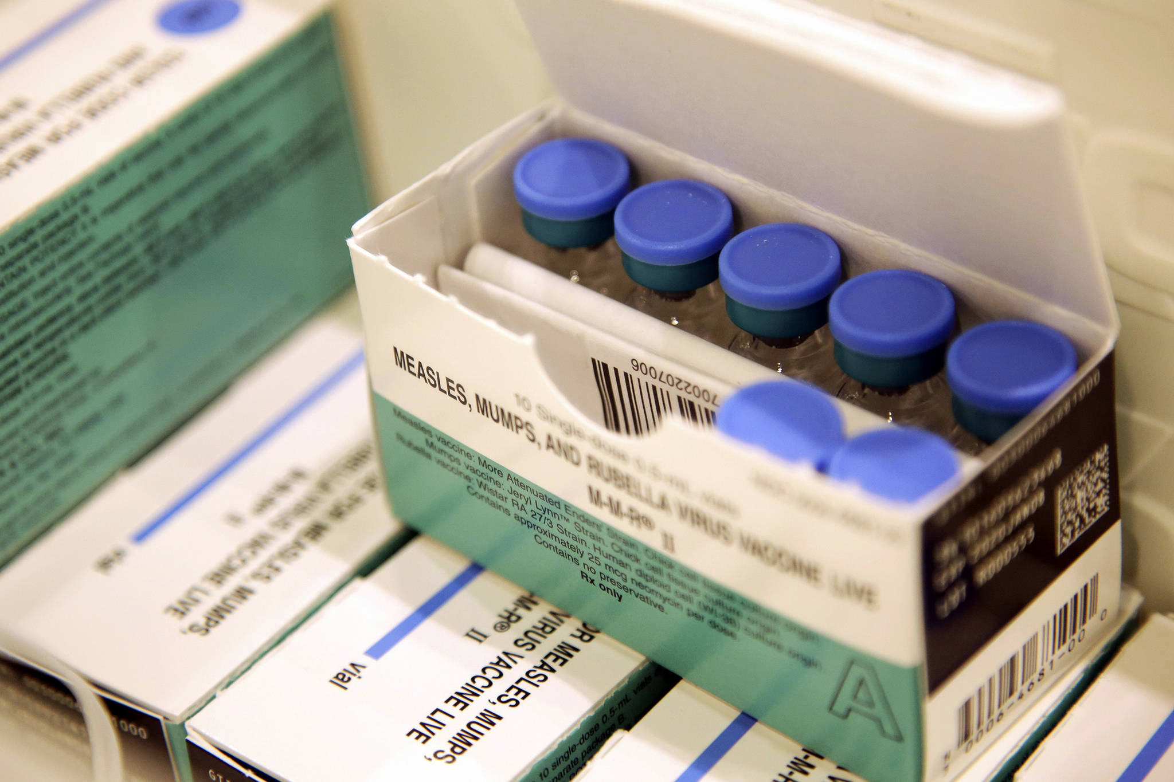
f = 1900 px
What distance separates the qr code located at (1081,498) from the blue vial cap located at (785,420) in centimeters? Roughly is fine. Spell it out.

Four centimetres.

